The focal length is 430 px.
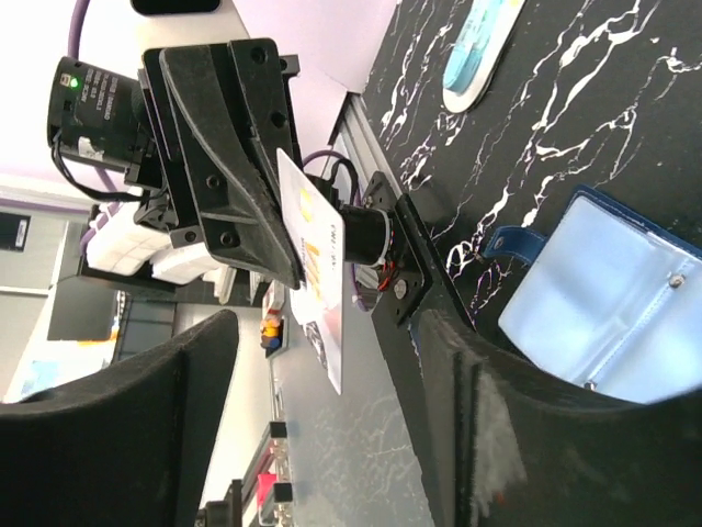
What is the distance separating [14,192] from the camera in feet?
2.25

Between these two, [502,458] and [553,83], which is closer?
[502,458]

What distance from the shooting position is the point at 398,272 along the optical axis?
44.7cm

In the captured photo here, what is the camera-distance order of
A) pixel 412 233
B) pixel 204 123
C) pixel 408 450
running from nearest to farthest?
pixel 204 123 < pixel 408 450 < pixel 412 233

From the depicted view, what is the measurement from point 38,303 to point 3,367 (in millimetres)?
412

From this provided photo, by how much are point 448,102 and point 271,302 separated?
0.61 m

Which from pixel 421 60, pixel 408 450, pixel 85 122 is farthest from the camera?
pixel 421 60

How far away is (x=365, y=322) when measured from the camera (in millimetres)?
517

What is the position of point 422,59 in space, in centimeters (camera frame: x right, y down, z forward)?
(7.8, -22.9, 47.4)

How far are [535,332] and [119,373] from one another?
0.23 m

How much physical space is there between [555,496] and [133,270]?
52.4 cm

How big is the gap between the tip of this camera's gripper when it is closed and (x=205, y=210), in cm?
10.2

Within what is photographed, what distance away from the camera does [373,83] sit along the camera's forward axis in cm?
60.1

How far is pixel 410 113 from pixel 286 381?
538mm

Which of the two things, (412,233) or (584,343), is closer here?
(584,343)

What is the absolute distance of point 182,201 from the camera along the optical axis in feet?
0.75

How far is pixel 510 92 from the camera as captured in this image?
0.33 meters

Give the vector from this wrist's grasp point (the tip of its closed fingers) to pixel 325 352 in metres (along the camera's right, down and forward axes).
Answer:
(-0.003, 0.018, 0.026)

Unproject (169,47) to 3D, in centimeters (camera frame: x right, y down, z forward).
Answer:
(-8.1, -9.8, 19.0)

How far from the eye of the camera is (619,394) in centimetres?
21.3

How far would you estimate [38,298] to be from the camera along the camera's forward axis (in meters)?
2.58

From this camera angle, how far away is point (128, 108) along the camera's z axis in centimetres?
25.3

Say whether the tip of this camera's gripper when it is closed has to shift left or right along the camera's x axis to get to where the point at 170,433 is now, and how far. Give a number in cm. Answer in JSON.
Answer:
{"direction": "left", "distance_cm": 2.9}

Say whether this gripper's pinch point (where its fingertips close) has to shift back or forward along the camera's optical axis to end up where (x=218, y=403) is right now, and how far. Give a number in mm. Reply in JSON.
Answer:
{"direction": "back", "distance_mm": 27}

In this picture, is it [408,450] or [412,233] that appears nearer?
[408,450]

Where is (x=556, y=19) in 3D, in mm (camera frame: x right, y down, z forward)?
(143, -173, 297)

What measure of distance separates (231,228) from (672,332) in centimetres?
21.5
